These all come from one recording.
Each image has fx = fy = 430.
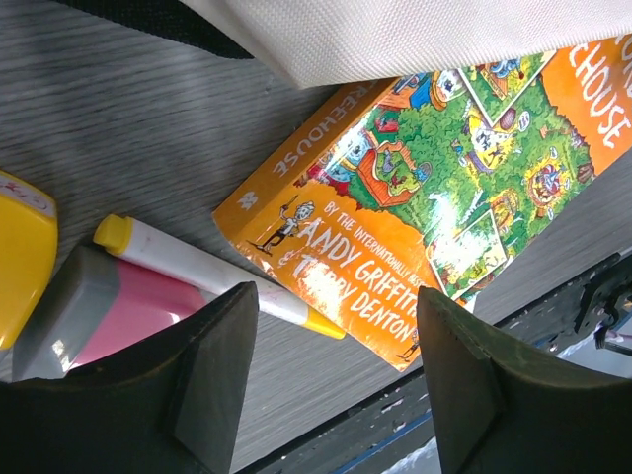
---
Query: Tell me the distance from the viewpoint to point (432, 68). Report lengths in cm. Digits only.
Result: 11.8
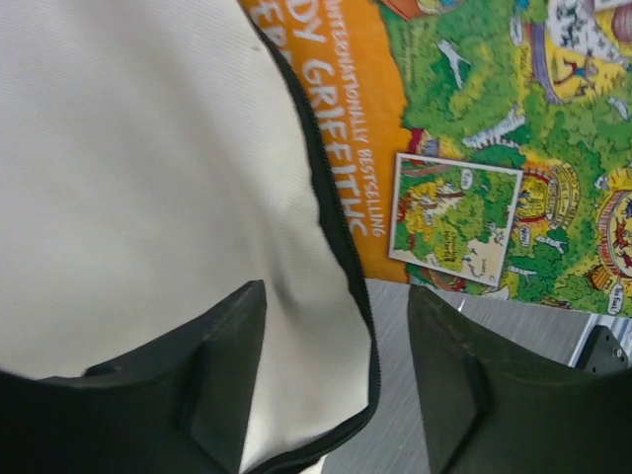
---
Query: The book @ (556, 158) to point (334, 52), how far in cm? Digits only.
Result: 7.0
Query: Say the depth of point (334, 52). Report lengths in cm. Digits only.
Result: 12.6
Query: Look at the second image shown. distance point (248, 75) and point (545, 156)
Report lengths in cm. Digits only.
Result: 9.3
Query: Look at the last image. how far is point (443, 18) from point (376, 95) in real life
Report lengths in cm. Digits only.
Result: 2.7
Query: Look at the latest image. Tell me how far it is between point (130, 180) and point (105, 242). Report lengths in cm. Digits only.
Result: 2.7
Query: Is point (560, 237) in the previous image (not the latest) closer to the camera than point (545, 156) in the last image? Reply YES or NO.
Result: NO
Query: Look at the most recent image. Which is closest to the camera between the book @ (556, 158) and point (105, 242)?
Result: book @ (556, 158)
